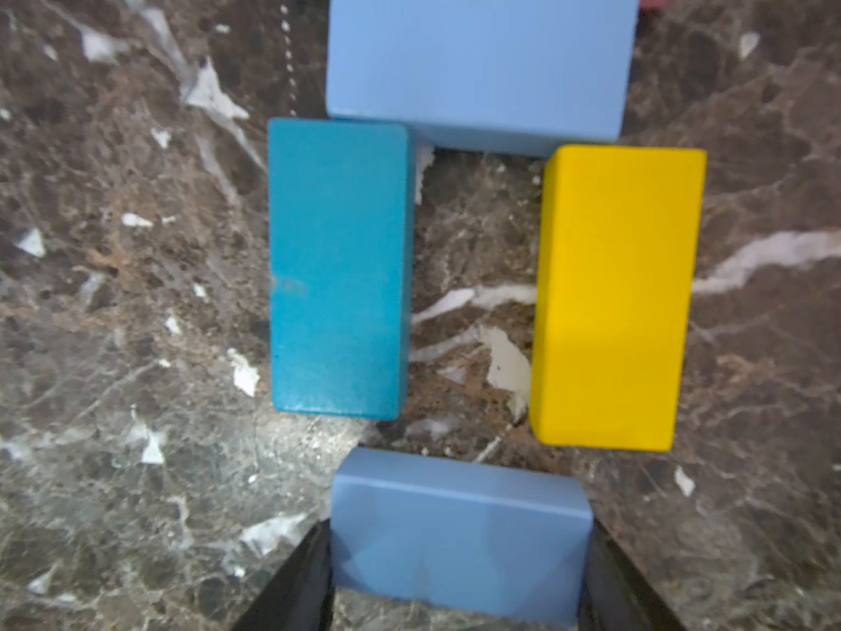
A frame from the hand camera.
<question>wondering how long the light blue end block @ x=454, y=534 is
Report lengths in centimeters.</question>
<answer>6</answer>
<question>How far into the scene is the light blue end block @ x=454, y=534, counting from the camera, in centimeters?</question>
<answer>9</answer>
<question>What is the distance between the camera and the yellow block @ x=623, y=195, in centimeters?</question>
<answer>8</answer>
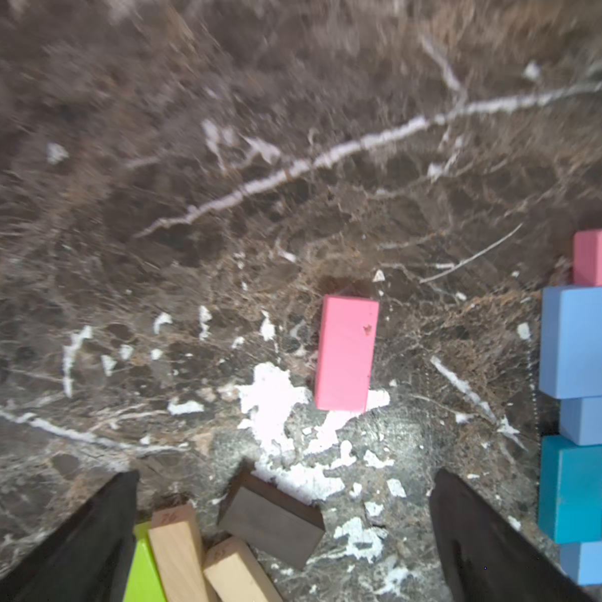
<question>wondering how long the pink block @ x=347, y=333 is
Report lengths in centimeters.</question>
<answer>6</answer>
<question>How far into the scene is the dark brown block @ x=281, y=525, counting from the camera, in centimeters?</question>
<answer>20</answer>
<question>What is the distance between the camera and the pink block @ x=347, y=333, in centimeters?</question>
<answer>19</answer>
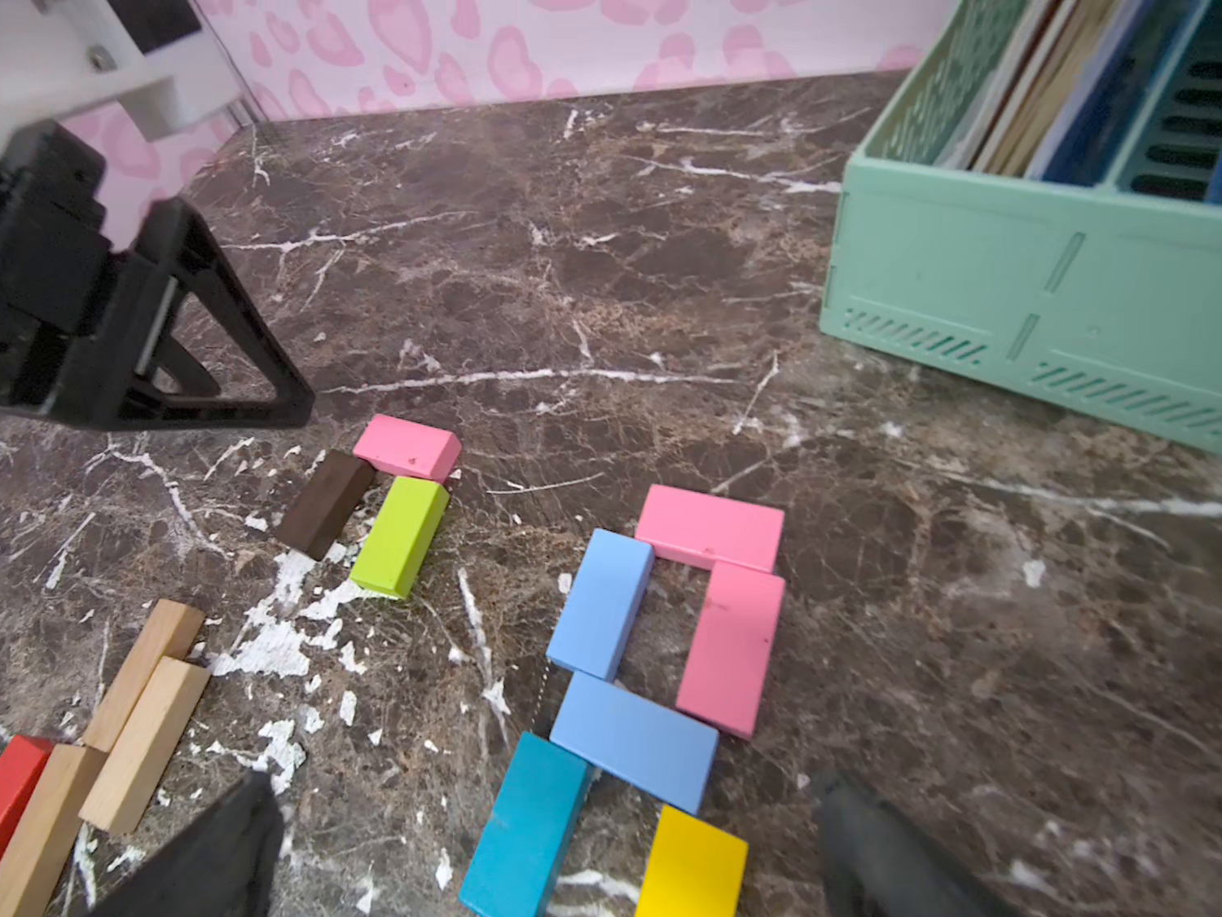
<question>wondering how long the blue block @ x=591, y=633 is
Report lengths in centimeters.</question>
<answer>6</answer>
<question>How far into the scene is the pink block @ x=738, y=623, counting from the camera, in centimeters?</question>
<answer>22</answer>
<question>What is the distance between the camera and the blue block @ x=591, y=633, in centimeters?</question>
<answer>24</answer>
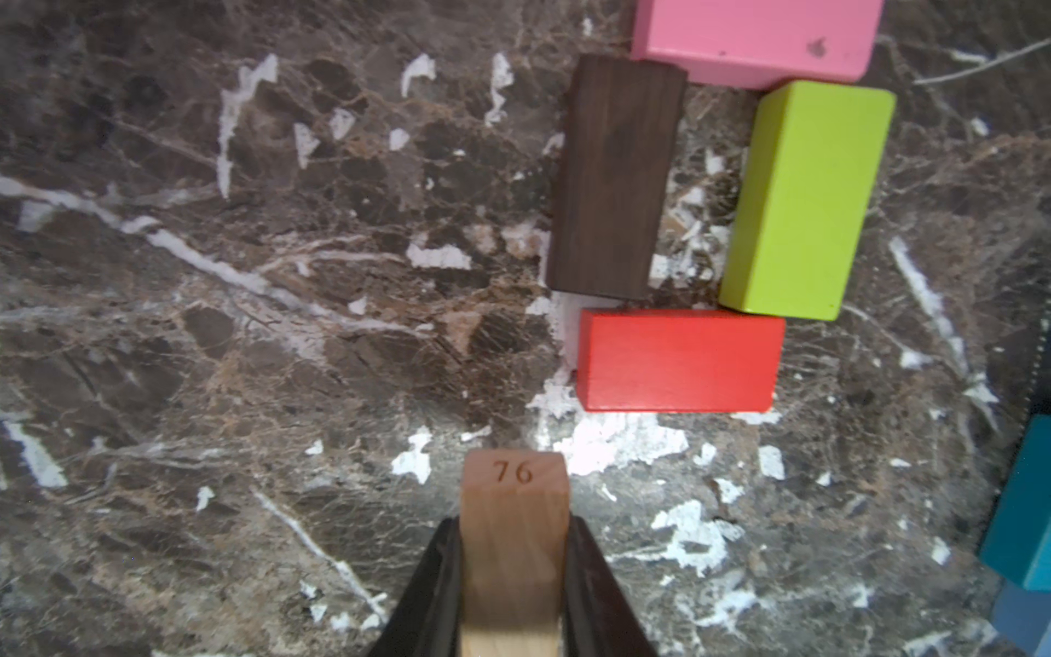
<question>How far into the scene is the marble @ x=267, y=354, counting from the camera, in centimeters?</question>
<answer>13</answer>
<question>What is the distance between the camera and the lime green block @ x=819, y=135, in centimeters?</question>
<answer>10</answer>
